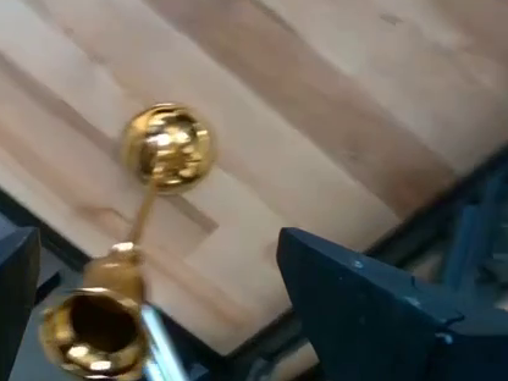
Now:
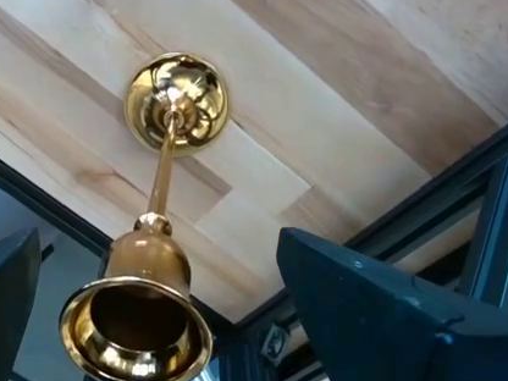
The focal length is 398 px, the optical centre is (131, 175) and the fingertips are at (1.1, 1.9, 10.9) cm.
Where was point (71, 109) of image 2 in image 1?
[73, 150]
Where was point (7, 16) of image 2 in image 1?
[20, 70]
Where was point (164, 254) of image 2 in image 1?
[128, 276]
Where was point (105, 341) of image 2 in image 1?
[77, 341]
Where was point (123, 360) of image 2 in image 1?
[86, 357]
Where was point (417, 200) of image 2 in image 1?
[387, 241]
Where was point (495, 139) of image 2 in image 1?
[454, 186]
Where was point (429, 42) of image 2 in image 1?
[391, 100]
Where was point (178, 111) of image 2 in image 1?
[167, 155]
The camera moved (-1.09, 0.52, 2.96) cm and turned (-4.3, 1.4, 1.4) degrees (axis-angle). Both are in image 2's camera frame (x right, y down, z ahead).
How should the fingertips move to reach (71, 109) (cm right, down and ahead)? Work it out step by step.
In image 1: (73, 150)
Lens distortion: small, but the parallax is too slight for a reliable depth
Depth ≈ 27.8 cm
Right of the camera = (x - centre x) * depth / focal length = (71 - 131) * 27.8 / 398 = -4.2 cm
Down from the camera = (y - centre y) * depth / focal length = (109 - 175) * 27.8 / 398 = -4.6 cm
Offset = (right, down, depth) - fingertips = (-4.2, -4.6, 27.8) - (1.1, 1.9, 10.9) = (-5.3, -6.5, 16.9) cm
If I closed now, would that point be between the fingertips? no
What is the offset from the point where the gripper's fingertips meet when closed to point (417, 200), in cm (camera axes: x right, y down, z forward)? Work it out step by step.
In image 1: (387, 241)
Lens distortion: small
Corrected for the turn = (387, 241) rotated by (4.3, -1.4, -1.4) degrees = (372, 204)
Parallax in x = 372 - 417 = -45 px
Pixels from centre = 372 - 131 = 241 px
Depth = (focal length * move right - pixels from centre * move ahead) / parallax = (398 * (-1.09) - 241 * 2.96) / (-45) = (-433.82 - 713.36) / (-45) = -1147.18 / (-45) = 25.5 cm
Right of the camera ≈ 18.5 cm
Down from the camera ≈ 1.6 cm
Offset = (right, down, depth) - fingertips = (18.5, 1.6, 25.5) - (1.1, 1.9, 10.9) = (17.4, -0.3, 14.6) cm
If I closed now, would that point be between the fingertips? no
